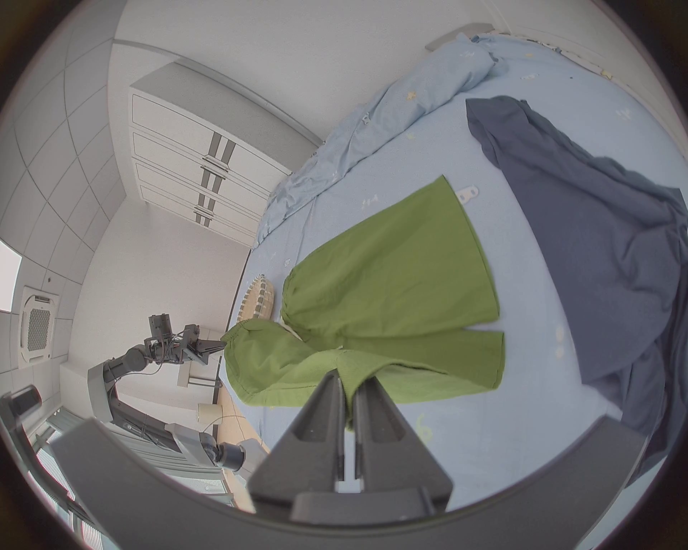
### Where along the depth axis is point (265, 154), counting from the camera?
1114 millimetres.

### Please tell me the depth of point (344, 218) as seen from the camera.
499 millimetres.

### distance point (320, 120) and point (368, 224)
1500 millimetres.

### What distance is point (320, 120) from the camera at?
1275 millimetres.

